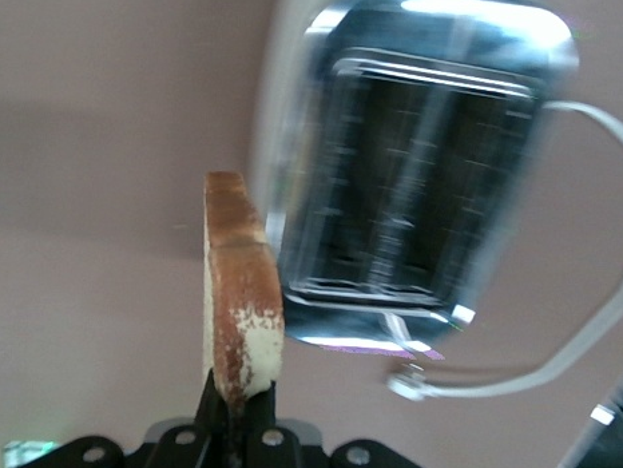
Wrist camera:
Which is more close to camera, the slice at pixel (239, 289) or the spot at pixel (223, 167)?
slice at pixel (239, 289)
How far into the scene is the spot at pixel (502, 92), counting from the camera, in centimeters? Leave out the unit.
29.8
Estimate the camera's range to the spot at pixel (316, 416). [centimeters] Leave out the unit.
66.4
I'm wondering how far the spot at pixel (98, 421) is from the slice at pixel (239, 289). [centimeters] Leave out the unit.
57.3
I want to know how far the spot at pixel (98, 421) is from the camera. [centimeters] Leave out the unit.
61.5
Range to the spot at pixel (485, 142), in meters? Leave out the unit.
0.321
